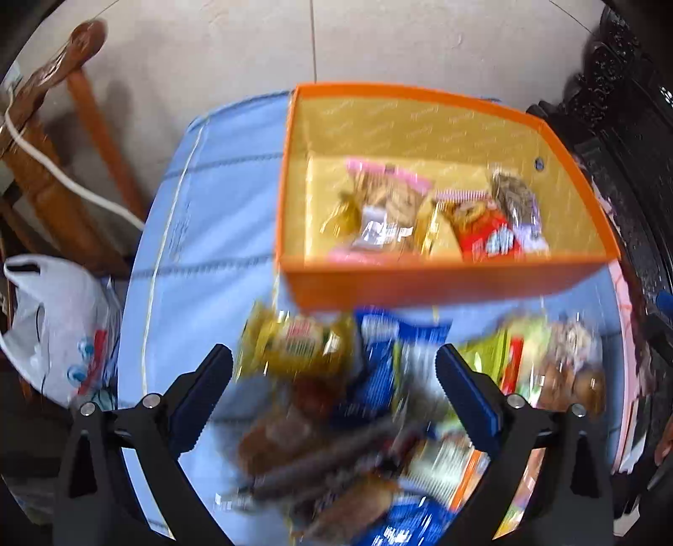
[request] What's the depth to the pink pack seen at (387, 205)? In m, please. Format: JSON
[reply] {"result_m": 0.223}
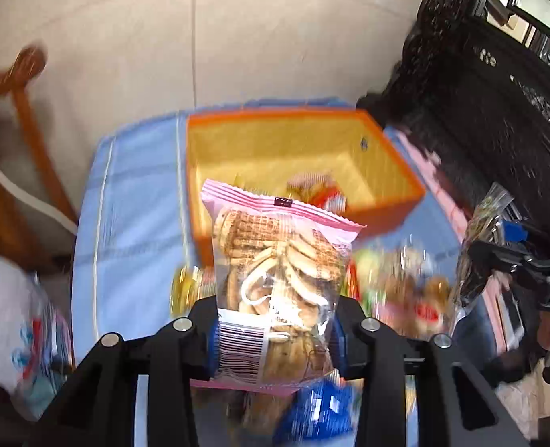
[request] What's the depth to the orange box seen at (395, 177)? In m, please. Format: JSON
[reply] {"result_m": 0.385}
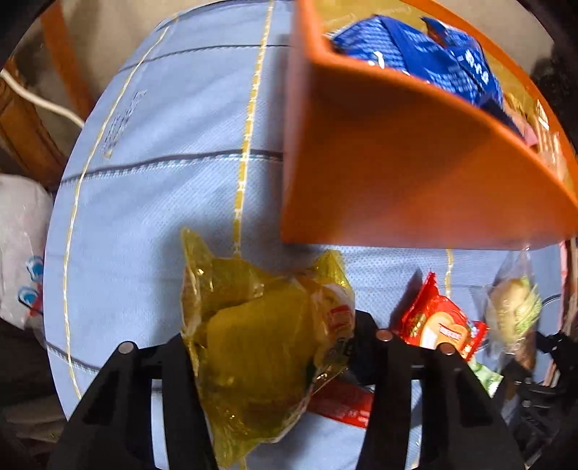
[request] What's the depth to the spot at pixel (225, 224)? In m, please. Format: JSON
[reply] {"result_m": 0.137}
